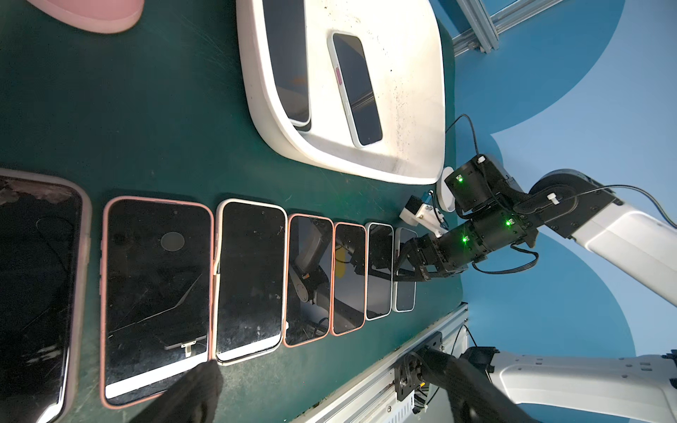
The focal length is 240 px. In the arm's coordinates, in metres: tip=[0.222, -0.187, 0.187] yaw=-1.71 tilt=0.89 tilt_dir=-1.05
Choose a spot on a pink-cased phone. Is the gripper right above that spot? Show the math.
Pink-cased phone: at (194, 204)
Spot straight below the gripper: (205, 289)
Error right in the image ≈ -0.010 m
Error up in the image ≈ 0.071 m
Image right, in the arm's axes = (cos(yaw), sin(yaw)) = (cos(-1.71), sin(-1.71)) = (-0.139, -0.990)
Image up, in the arm's axes = (-sin(yaw), cos(yaw)) = (0.990, -0.139)
Move = error right × image right + error up × image up = -0.010 × (-0.139, -0.990) + 0.071 × (0.990, -0.139) = (0.072, 0.000) m
New position = tip + move = (0.222, -0.187) + (0.072, 0.000) = (0.294, -0.187) m
Distance to move = √(0.072² + 0.000²) = 0.072 m
Lined up (within 0.02 m)? 0.072 ≥ 0.02, so no
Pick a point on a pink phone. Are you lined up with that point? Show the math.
Pink phone: at (349, 275)
Spot straight below the gripper: (205, 289)
Error right in the image ≈ 0.194 m
Error up in the image ≈ -0.011 m (as if seen from straight overhead; perspective puts the point's pixel above the landing spot)
Image right, in the arm's axes = (cos(yaw), sin(yaw)) = (cos(-1.71), sin(-1.71)) = (-0.139, -0.990)
Image up, in the arm's axes = (-sin(yaw), cos(yaw)) = (0.990, -0.139)
Move = error right × image right + error up × image up = 0.194 × (-0.139, -0.990) + (-0.011) × (0.990, -0.139) = (-0.038, -0.191) m
New position = tip + move = (0.222, -0.187) + (-0.038, -0.191) = (0.184, -0.378) m
Distance to move = √((-0.038)² + (-0.191)²) = 0.195 m
Lined up (within 0.02 m)? 0.195 ≥ 0.02, so no
